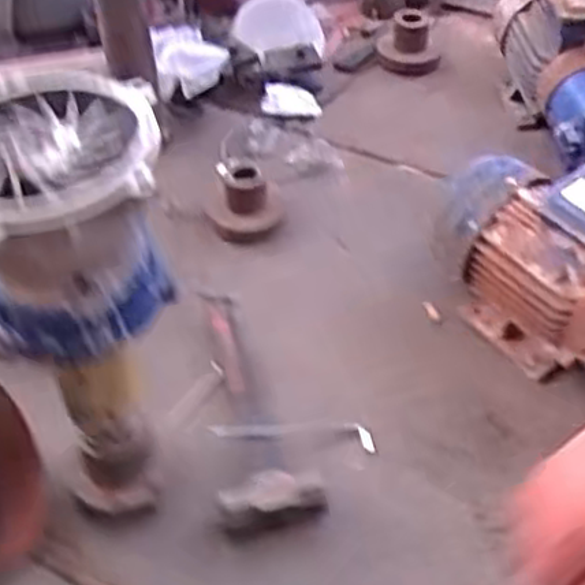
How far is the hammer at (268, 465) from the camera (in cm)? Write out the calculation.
Opposite edges: (219, 295), (276, 527)
Real size parallel to the image plane ≈ 29.2 cm
Size in the image = sqrt((276 - 219)^2 + (527 - 295)^2) = 239 px
Focal length ≈ 940 px
Depth = focal length * real size / size in the image = 940 * 29.2 / 239 = 114.8 cm
